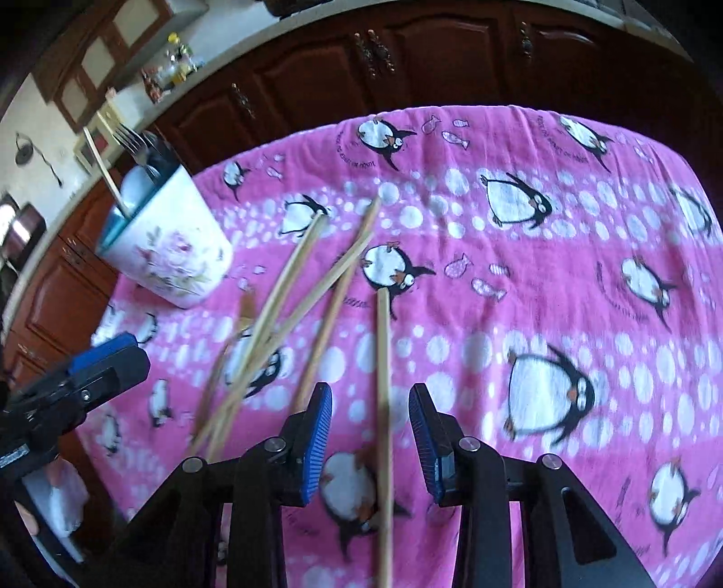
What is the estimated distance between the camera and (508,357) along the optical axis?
0.433ft

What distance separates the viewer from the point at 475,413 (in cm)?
12.4

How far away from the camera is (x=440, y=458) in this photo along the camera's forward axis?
0.236 feet

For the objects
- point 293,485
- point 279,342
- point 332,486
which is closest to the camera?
point 293,485

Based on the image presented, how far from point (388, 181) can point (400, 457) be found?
214 mm

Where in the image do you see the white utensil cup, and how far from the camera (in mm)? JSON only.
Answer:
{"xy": [180, 258], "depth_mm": 202}

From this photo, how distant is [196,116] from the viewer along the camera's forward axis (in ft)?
2.066

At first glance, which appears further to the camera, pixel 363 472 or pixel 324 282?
pixel 324 282

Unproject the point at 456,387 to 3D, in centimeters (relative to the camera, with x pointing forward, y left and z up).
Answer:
(13.4, -4.7, -3.4)

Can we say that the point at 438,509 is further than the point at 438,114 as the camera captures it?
No

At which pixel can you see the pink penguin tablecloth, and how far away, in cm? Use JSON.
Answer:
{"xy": [475, 271], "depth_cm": 16.7}

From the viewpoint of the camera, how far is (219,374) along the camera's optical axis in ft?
0.619

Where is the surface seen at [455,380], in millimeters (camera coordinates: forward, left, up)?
(136, -47, -30)

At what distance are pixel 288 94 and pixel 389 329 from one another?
2.783ft

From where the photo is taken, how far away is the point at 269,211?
0.892 feet

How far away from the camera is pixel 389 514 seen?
111 millimetres

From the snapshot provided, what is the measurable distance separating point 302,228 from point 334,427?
0.179 metres

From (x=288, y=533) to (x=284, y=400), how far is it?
0.082m

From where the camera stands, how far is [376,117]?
216 mm
